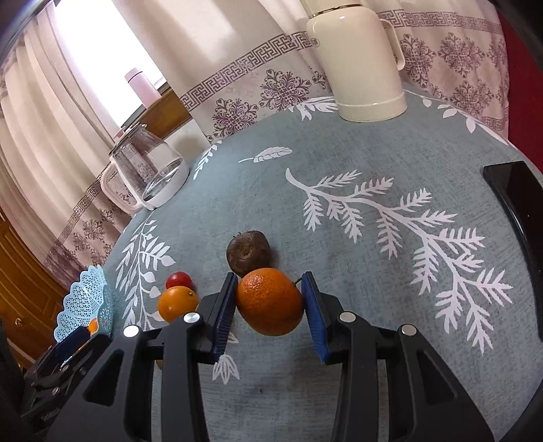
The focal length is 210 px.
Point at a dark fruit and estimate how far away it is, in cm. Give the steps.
Pixel: (248, 257)
Edges: (226, 259), (269, 244)
Size in the image = sqrt((269 - 226)^2 + (259 - 244)^2) = 46 px
Physical size: about 4.0 cm
Distance from the camera = focal length * physical size / size in the image = 210 * 4.0 / 46 = 18.3 cm
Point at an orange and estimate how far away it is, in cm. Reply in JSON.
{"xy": [270, 303], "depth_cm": 9.8}
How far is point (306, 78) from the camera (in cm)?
41.6
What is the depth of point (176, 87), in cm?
41.7
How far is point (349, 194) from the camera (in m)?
0.188
